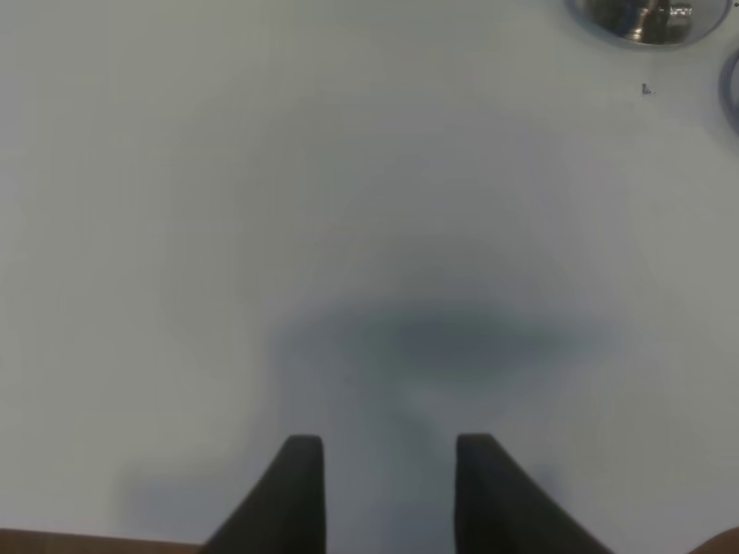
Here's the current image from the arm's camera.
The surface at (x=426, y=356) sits 348 millimeters from the camera.
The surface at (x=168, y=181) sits 401 millimeters from the camera.
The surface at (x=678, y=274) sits 361 millimeters from the camera.
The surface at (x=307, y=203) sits 390 millimeters from the camera.
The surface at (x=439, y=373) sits 344 millimeters from the camera.
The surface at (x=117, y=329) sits 364 millimeters from the camera.
